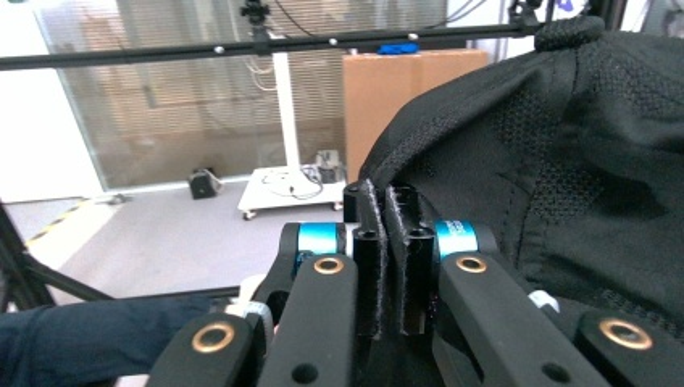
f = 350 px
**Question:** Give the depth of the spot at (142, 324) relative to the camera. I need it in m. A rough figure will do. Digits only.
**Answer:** 0.4

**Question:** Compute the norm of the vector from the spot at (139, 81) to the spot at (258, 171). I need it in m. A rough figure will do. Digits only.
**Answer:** 1.0

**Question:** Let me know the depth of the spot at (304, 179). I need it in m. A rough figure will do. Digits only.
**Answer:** 2.4

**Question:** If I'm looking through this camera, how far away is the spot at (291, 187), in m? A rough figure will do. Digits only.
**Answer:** 2.3

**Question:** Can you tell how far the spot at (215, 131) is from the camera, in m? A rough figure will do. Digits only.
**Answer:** 2.5

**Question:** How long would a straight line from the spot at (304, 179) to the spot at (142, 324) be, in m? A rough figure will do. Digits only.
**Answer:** 2.0

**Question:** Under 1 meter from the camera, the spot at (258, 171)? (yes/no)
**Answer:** no

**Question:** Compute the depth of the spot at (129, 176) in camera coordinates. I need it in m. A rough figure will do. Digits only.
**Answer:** 2.6

